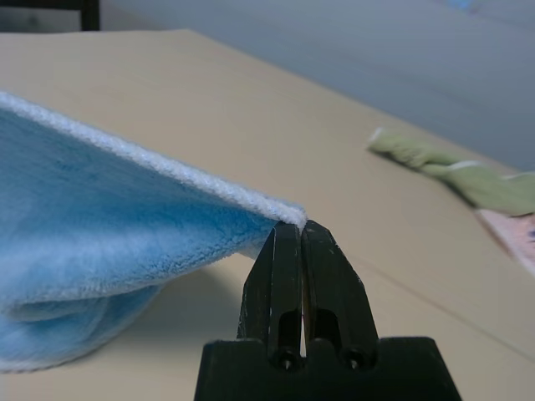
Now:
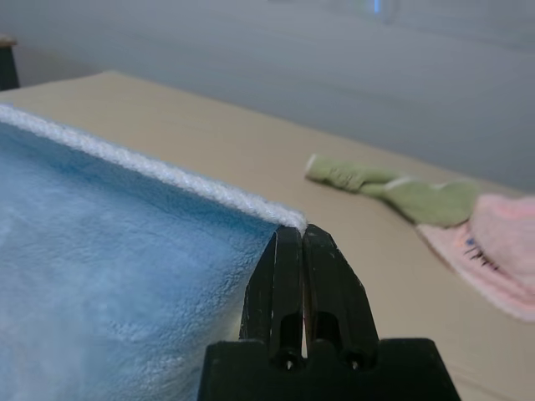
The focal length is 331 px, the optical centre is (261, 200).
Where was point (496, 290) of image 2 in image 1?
out of view
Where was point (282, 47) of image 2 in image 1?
[356, 25]
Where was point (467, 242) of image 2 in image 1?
[531, 233]
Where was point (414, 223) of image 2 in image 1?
[475, 207]
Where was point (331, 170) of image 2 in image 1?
[395, 144]
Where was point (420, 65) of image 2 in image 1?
[501, 58]
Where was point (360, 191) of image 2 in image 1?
[422, 170]
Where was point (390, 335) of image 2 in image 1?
[444, 296]
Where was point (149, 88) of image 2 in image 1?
[220, 50]
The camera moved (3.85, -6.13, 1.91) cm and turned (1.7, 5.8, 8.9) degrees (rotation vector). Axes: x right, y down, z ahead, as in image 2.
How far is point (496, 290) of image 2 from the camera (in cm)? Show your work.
In image 1: out of view, so can't triangulate
Estimated depth ~ 45.6 cm
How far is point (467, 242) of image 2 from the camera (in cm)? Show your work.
In image 1: (531, 233)
Lens distortion: small
Without the rotation = (531, 233) rotated by (-1.7, -5.8, -8.9) degrees = (482, 203)
Parallax in y = 203 - 242 = -39 px
Pixels from centre = 203 - 200 = 3 px
Depth = (focal length * move down - pixels from centre * move ahead) / parallax = (331 * (-6.13) - 3 * 1.91) / (-39) = (-2029.03 - 5.73) / (-39) = -2034.76 / (-39) = 52.2 cm
